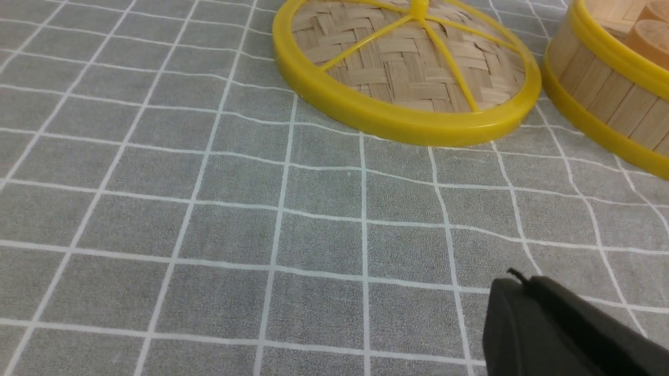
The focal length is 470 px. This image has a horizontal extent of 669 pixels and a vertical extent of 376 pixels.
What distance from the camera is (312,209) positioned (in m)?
0.260

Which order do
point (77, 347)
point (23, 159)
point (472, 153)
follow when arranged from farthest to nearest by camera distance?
point (472, 153)
point (23, 159)
point (77, 347)

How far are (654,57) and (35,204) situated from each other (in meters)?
0.394

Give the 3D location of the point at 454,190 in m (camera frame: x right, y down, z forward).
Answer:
(0.072, -0.002, 0.291)

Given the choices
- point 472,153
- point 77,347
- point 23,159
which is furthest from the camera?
point 472,153

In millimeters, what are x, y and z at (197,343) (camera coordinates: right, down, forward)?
(-58, 62, 197)

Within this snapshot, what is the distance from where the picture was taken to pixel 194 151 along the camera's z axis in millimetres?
275

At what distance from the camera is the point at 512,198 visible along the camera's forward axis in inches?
11.60

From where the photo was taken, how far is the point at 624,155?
346 millimetres

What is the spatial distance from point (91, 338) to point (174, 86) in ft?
0.588

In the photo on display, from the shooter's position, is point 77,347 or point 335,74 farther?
point 335,74

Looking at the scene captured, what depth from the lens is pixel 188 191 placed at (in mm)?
253

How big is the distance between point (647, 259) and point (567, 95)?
0.148 metres

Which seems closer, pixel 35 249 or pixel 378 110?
pixel 35 249

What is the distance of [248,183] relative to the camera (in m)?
0.264

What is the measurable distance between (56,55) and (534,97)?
1.113 feet

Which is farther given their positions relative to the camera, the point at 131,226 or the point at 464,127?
the point at 464,127

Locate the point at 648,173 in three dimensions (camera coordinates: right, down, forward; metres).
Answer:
(0.223, -0.015, 0.340)

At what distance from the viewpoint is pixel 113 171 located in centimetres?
25.4

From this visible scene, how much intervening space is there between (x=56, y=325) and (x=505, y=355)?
0.177 meters

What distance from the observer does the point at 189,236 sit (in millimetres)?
233

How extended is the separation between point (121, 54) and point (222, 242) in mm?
180

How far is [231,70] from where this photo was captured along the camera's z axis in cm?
33.9
